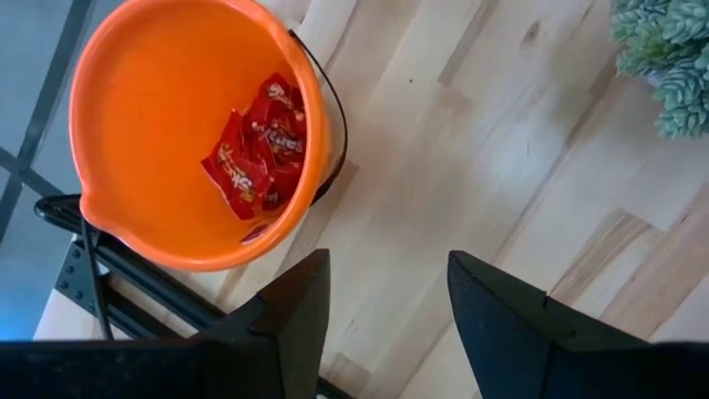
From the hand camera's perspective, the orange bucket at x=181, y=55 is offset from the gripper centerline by 6.7 centimeters up.
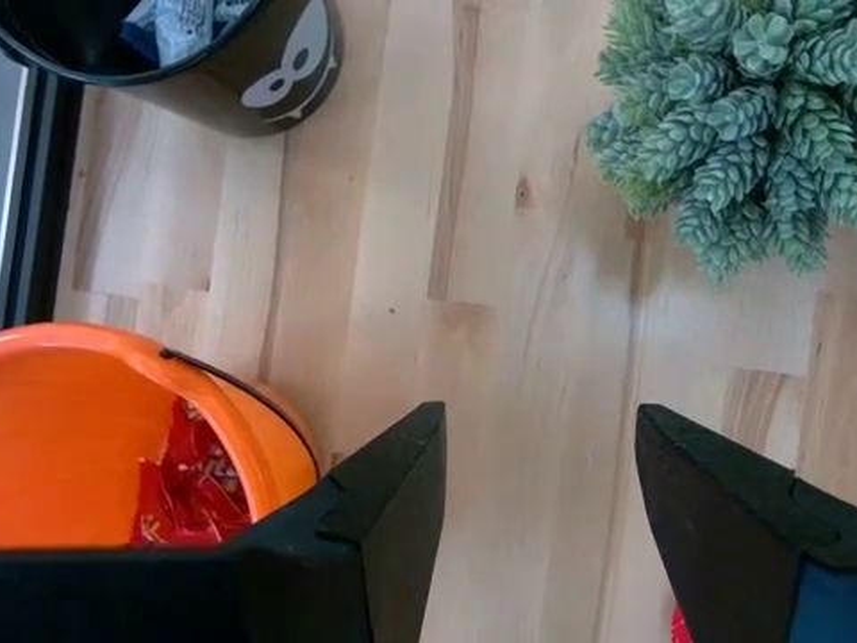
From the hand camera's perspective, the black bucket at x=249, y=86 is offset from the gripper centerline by 6.9 centimeters up.
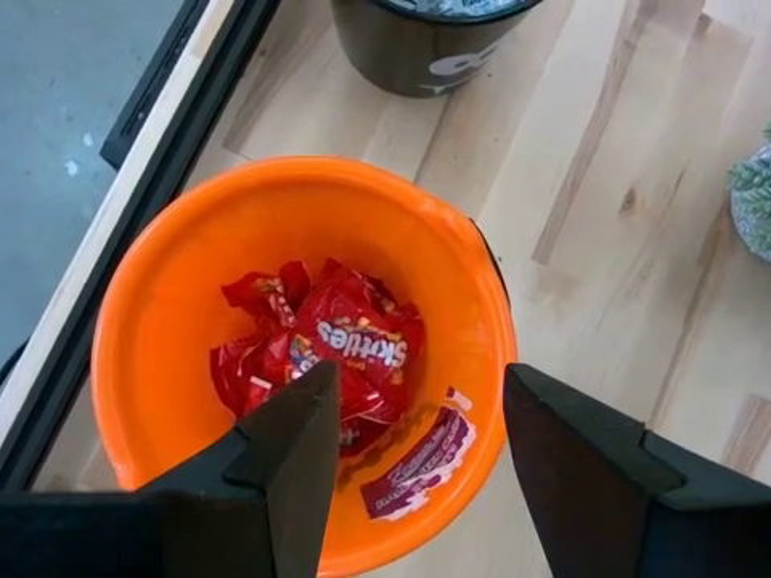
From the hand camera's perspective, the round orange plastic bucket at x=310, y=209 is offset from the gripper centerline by 1.1 centimeters up.
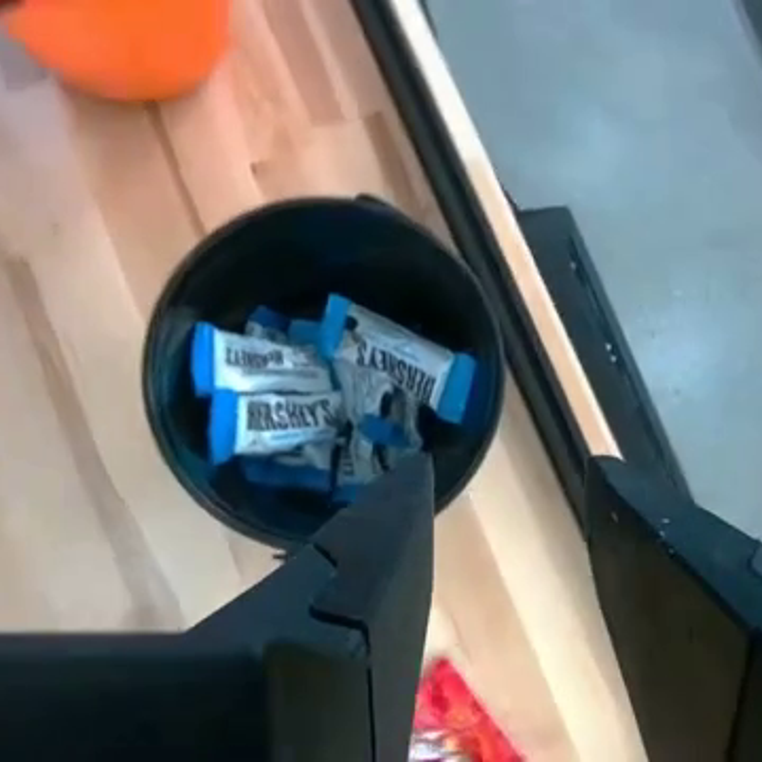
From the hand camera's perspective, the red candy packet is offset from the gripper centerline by 23.6 centimeters down.
